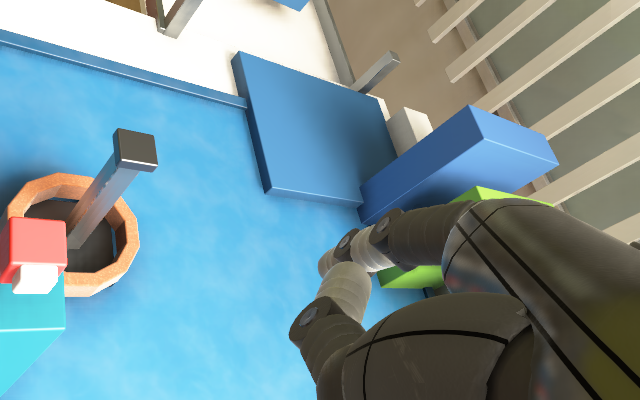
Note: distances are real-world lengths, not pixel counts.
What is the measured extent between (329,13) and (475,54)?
524 mm

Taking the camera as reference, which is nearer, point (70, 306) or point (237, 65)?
point (70, 306)

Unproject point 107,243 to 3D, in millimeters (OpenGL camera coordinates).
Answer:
(-222, -45, -570)

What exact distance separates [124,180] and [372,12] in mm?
1751

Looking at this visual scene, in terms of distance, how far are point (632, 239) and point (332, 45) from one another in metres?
0.76

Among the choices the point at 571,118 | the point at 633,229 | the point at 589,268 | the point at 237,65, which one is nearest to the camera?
the point at 589,268

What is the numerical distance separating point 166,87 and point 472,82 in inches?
45.36

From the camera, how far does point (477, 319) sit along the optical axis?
0.253 ft

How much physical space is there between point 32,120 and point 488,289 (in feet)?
2.06

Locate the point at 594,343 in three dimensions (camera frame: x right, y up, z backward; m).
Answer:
(0.031, -0.016, -0.062)

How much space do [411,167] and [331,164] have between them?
0.13 meters

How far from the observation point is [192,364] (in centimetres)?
57.8

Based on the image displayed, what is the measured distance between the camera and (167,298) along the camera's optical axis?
1.963ft

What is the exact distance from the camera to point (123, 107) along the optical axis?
2.276 feet

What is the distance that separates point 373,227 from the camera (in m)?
0.16

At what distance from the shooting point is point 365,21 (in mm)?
2055

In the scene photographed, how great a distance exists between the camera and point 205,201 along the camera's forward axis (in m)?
0.70

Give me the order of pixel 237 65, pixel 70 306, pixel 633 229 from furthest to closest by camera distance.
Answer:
pixel 633 229, pixel 237 65, pixel 70 306

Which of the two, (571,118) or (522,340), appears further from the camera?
(571,118)

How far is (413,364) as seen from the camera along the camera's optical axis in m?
0.08

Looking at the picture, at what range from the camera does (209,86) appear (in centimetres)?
83.2

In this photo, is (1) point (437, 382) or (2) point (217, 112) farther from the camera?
(2) point (217, 112)

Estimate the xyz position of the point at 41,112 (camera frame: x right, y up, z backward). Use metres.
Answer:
(-0.314, 0.099, -0.615)
